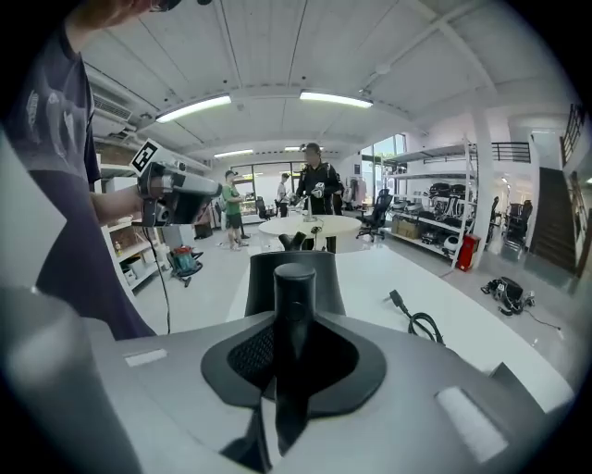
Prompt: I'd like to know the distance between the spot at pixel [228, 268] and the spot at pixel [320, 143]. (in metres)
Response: 4.196 metres

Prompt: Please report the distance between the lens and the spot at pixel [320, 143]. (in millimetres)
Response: 3710 millimetres

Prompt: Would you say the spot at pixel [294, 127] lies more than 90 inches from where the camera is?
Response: Yes

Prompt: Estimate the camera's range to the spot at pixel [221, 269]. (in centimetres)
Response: 216.5 centimetres

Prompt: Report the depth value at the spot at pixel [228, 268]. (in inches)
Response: 87.4 inches

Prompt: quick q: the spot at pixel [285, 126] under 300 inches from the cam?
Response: Yes

